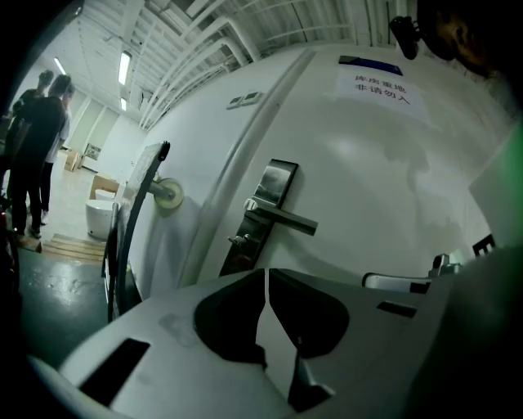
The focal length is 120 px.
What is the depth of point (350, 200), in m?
0.202
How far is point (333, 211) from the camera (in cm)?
21.2
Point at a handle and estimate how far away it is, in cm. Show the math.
Location: (253, 205)
Edges: (245, 203), (316, 230)
Size in the image = √((316 − 245)² + (230 − 203)²) = 76 px
Real size ≈ 12.4 cm
Distance from the camera = focal length × real size / size in the image = 120 × 12.4 / 76 = 19.6 cm
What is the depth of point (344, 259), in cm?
18.4
